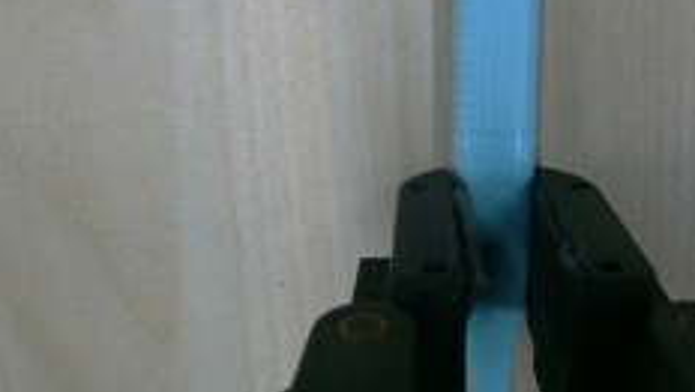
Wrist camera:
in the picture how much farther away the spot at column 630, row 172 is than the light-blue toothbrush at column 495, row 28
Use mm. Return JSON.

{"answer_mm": 21}

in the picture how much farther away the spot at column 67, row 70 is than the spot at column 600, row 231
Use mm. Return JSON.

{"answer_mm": 38}

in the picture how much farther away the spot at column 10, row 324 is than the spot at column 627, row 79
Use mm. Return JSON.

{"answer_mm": 26}

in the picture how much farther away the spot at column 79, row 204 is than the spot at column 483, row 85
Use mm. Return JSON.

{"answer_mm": 34}

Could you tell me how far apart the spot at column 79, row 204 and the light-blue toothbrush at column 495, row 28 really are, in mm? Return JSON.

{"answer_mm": 77}

